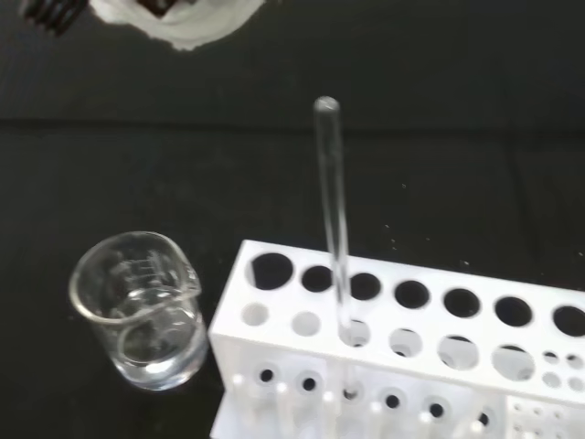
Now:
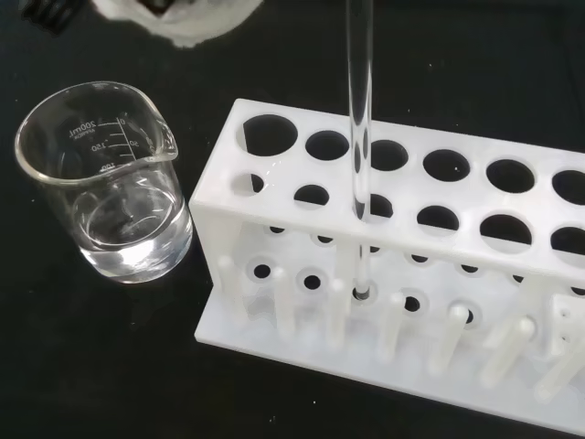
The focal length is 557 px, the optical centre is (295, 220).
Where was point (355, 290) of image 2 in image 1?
[345, 391]
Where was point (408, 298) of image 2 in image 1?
[389, 397]
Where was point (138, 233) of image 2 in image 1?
[163, 347]
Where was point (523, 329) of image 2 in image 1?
[474, 430]
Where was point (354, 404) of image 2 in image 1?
out of view
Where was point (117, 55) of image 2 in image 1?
[137, 182]
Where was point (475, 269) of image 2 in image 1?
hidden
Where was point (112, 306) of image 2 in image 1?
[141, 411]
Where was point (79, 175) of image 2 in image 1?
[114, 301]
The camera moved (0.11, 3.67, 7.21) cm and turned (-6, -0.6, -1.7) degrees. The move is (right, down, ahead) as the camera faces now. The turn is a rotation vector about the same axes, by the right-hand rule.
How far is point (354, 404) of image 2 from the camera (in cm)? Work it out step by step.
Match in image 1: out of view, so can't triangulate
Depth ≈ 28.5 cm
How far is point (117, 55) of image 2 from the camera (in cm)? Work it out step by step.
Match in image 1: (137, 182)
Lens distortion: small
Corrected for the turn = (137, 182) rotated by (6, 0.6, 1.7) degrees = (143, 118)
Shift in y = 118 - 55 = 63 px
Pixels from centre = 118 - 220 = -102 px
Depth = (focal length · move down - pixels from centre · move ahead) / shift = (557 · 3.67 - (-102) · 7.21) / 63 = (2044.19 - (-735.42)) / 63 = 2779.61 / 63 = 44.1 cm
